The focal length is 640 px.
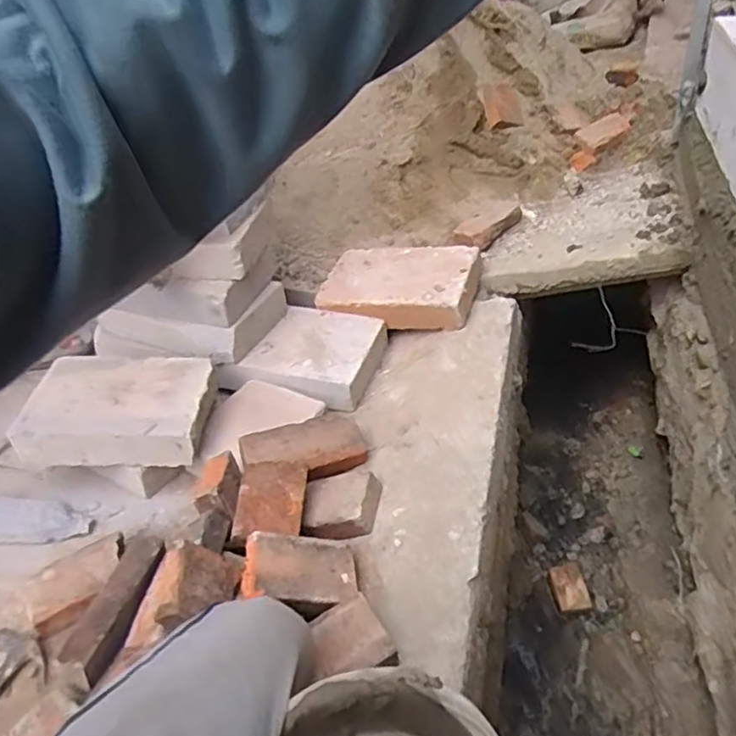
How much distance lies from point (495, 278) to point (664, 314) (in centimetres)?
39.0

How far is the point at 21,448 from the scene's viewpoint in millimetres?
1148

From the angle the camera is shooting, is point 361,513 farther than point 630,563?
No

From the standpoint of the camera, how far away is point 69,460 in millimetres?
1141

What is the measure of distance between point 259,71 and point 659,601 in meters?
1.290

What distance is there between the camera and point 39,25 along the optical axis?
206 millimetres

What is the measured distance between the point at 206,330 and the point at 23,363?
108.8cm

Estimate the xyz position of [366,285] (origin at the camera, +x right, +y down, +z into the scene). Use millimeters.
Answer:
(-2, -180, 1396)

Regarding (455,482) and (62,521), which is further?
(62,521)

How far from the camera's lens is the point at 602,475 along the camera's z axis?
1.488m

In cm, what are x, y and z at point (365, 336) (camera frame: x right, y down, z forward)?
(-0.3, -6.6, 132.5)

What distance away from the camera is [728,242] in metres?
1.050

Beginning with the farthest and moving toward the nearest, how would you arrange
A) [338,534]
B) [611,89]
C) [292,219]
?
1. [611,89]
2. [292,219]
3. [338,534]

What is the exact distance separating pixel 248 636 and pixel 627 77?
1.998 metres

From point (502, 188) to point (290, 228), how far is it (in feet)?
1.863

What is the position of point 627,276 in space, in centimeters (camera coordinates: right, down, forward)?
(55.3, -19.4, 132.4)

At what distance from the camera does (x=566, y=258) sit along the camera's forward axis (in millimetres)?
1361

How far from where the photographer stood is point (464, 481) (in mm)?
985

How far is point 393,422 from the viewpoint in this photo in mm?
1193

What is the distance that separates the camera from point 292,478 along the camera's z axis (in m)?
0.993

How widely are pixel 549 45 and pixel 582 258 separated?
39.51 inches

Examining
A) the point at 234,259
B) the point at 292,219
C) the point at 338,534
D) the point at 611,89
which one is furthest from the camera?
the point at 611,89

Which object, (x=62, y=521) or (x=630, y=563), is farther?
(x=630, y=563)
